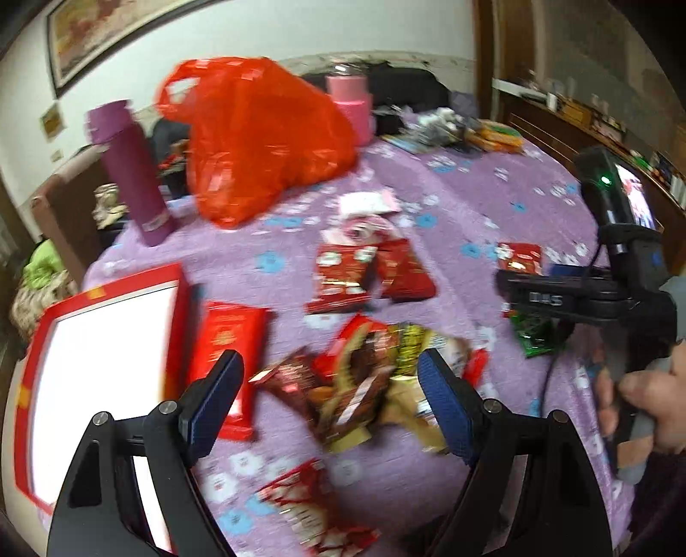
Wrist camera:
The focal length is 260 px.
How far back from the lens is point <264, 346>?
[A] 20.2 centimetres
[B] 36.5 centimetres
A
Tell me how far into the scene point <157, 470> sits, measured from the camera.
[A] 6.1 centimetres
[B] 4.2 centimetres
B
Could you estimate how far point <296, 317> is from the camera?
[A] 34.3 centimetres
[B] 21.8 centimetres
B
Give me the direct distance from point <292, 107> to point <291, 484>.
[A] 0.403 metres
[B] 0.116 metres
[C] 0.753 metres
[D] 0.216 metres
A
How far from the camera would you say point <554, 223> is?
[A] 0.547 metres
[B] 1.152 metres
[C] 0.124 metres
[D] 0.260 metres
D
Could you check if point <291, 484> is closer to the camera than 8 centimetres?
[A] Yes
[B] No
B
